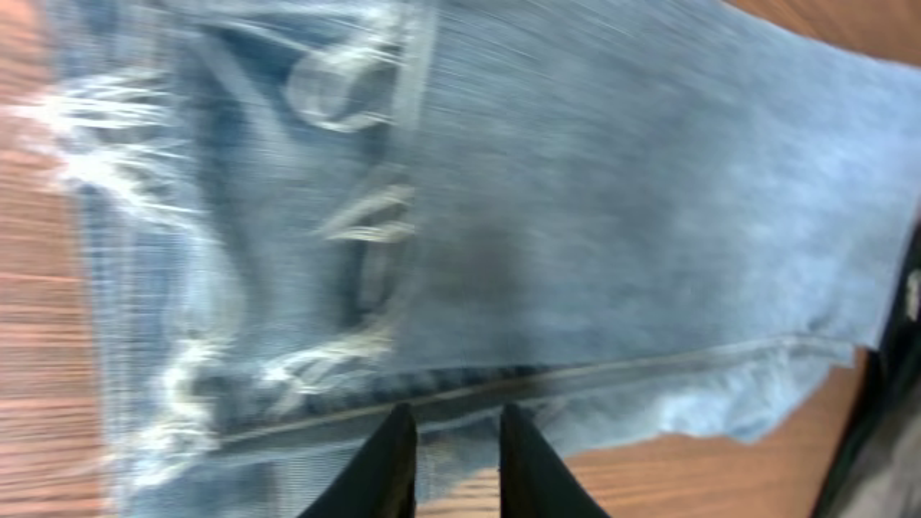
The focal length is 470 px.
range to the jeans @ (452, 206) from gripper tips ... 10 centimeters.
